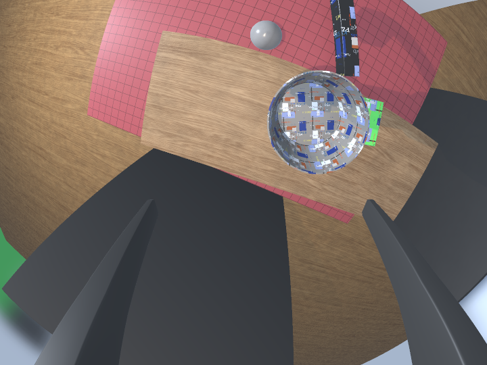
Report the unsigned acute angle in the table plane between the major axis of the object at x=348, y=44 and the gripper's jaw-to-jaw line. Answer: Around 84°.
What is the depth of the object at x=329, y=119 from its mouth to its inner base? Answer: Around 0.10m.
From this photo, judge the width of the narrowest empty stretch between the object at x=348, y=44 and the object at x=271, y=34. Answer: Around 0.10m.
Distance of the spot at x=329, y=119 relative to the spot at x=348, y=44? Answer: Around 0.16m.
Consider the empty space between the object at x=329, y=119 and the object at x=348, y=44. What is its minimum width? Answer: Around 0.02m.
